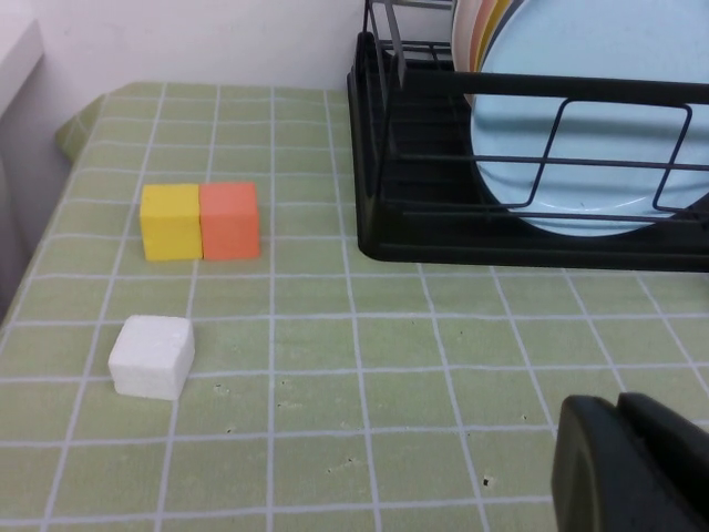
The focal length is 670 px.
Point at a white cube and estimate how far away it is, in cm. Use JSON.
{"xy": [151, 357], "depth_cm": 35.3}
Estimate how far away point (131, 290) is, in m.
0.43
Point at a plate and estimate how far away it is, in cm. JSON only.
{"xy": [640, 39], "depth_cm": 44.0}
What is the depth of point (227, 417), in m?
0.36
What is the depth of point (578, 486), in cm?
10.0
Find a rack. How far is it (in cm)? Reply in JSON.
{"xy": [427, 210], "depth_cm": 46.2}
